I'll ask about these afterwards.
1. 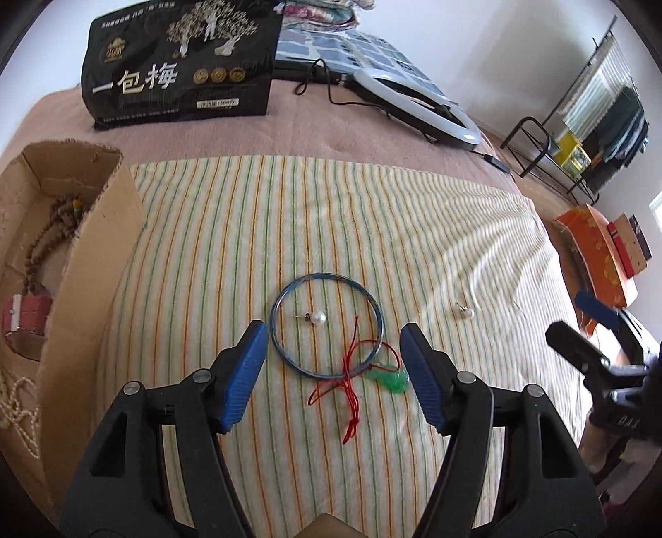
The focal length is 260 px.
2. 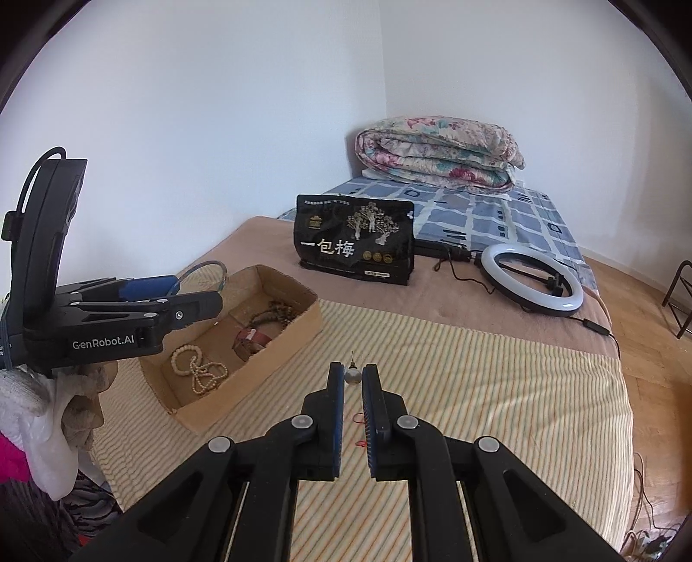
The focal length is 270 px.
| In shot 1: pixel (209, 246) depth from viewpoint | 6.1 inches. |
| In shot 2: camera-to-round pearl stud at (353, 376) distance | 4.8 inches. |
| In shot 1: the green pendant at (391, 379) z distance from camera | 5.7 inches. |
